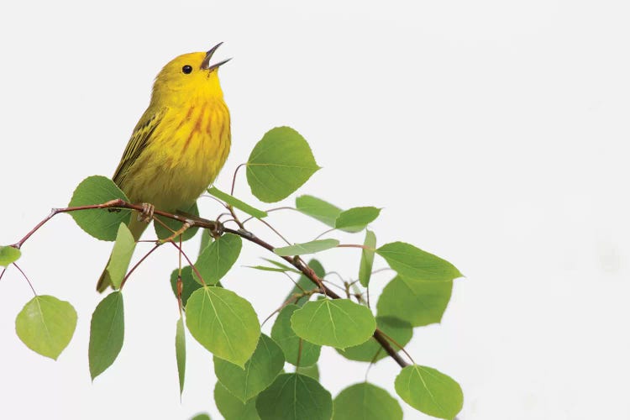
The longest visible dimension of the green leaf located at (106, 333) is 3.6 centimeters.
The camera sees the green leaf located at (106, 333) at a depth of 43.6 centimeters.
